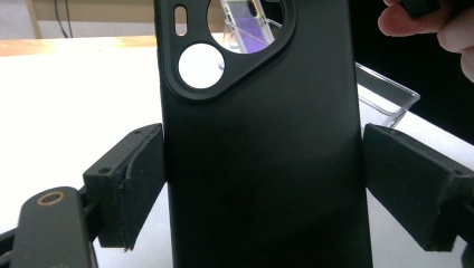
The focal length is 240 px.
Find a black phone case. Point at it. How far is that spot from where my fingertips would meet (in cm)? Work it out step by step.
Where the fingertips would meet: at (258, 138), depth: about 11.2 cm
Black phone case: at (264, 142), depth: about 9.3 cm
Forward = object depth - fingertip depth = 9.3 - 11.2 = -1.9 cm
Right of the fingertips: about 0.1 cm
Down from the fingertips: about 0.1 cm
Distance = sqrt(forward^2 + right^2 + down^2) = sqrt((-1.9)^2 + 0.1^2 + 0.1^2) = 1.9 cm
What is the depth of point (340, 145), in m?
0.092
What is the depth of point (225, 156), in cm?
9.3
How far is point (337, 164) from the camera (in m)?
0.091
